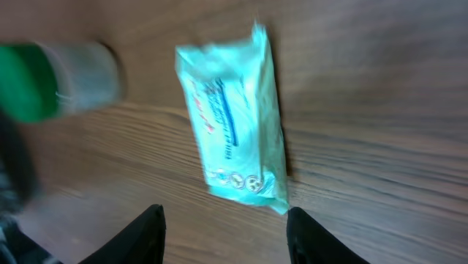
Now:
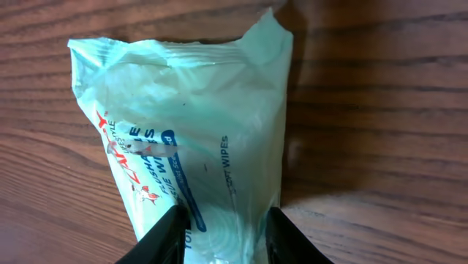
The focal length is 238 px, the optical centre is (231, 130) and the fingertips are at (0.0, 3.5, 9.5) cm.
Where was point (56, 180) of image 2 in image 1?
[166, 139]
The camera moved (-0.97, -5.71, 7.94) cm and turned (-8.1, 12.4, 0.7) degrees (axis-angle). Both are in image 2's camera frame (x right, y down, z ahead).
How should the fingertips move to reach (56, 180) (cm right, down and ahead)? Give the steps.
Match in image 1: (166, 139)
Lens distortion: small
Corrected for the turn = (166, 139) rotated by (8.1, -12.4, -0.7) degrees = (106, 106)
Shift in y = 106 - 180 = -74 px
Pixels from centre = 106 - 130 = -24 px
Depth = (focal length × move down - pixels from centre × move ahead) / shift = (238 × (-5.71) - (-24) × 7.94) / (-74) = (-1358.98 - (-190.56)) / (-74) = -1168.42 / (-74) = 15.8 cm
Right of the camera ≈ -11.8 cm
Down from the camera ≈ 3.3 cm
Offset = (right, down, depth) - fingertips = (-11.8, 3.3, 15.8) - (0.0, 3.5, 9.5) = (-11.8, -0.2, 6.3) cm
Between the fingers? no
